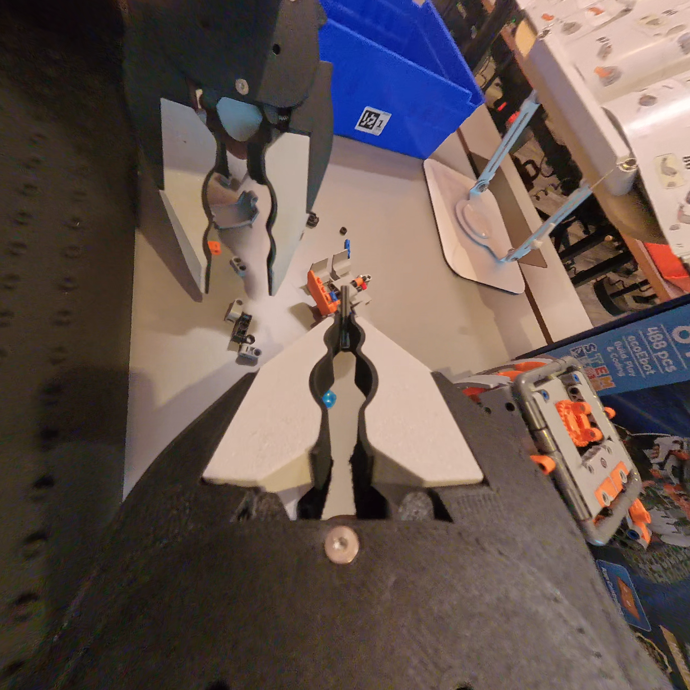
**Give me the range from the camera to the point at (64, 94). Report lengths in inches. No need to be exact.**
8 inches

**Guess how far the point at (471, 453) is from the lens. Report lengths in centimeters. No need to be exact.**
7 centimeters

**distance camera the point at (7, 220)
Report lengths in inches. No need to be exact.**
7 inches

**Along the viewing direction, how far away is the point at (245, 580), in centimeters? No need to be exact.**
5 centimeters

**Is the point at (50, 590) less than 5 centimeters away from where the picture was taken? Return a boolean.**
false

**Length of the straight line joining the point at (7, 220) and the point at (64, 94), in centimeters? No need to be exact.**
12 centimeters

